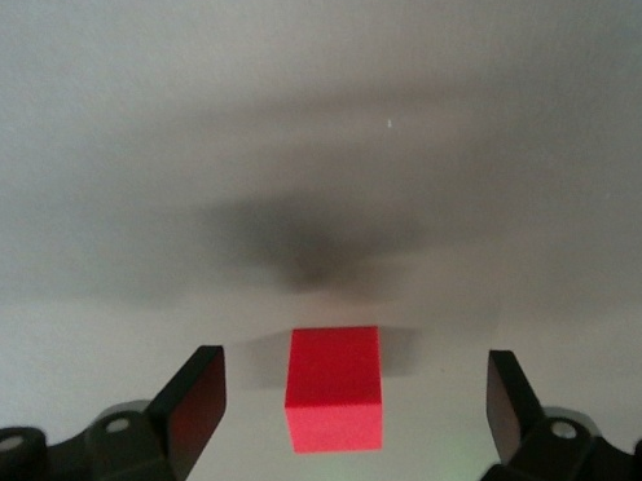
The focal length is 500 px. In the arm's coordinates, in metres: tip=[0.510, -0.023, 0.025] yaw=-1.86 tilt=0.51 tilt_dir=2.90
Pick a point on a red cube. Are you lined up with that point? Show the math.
Red cube: pixel (334, 388)
Spot straight below the gripper: (356, 308)
Gap right in the image ≈ -0.008 m
Gap up in the image ≈ -0.017 m
Image right, in the arm's axes = (cos(yaw), sin(yaw)) = (cos(-1.86), sin(-1.86)) = (-0.285, -0.958)
Image up, in the arm's axes = (-sin(yaw), cos(yaw)) = (0.958, -0.285)
Move = gap right × image right + gap up × image up = -0.008 × (-0.285, -0.958) + (-0.017) × (0.958, -0.285) = (-0.014, 0.013) m
Target = tip + move = (0.510, -0.023) + (-0.014, 0.013) = (0.496, -0.010) m
Distance to move = √((-0.014)² + 0.013²) = 0.019 m
Lined up (within 0.02 m)? 0.019 < 0.02, so yes
